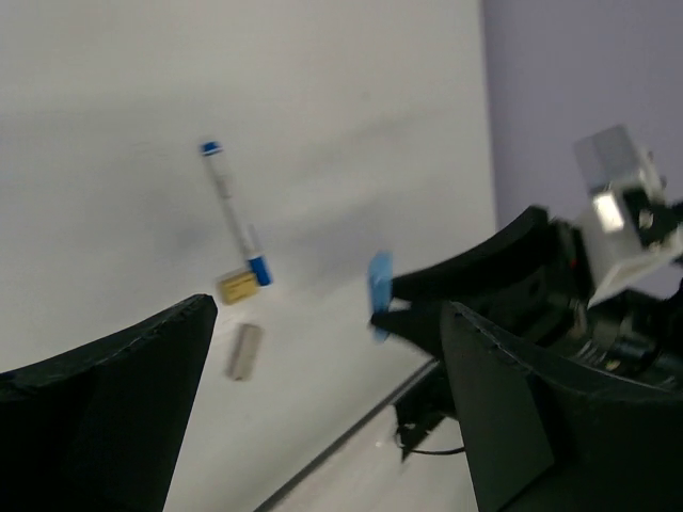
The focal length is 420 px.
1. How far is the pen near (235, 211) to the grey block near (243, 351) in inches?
The pen near (235, 211) and the grey block near (243, 351) sit about 5 inches from each other.
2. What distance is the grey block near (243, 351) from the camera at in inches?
The depth of the grey block near (243, 351) is 16 inches.
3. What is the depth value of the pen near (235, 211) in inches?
The pen near (235, 211) is at a depth of 16 inches.
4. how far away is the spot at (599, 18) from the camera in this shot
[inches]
Measured from the camera, the spot at (599, 18) is 23 inches away.
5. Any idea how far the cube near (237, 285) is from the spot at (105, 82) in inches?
In the real scene, the cube near (237, 285) and the spot at (105, 82) are separated by 8 inches, point to point.
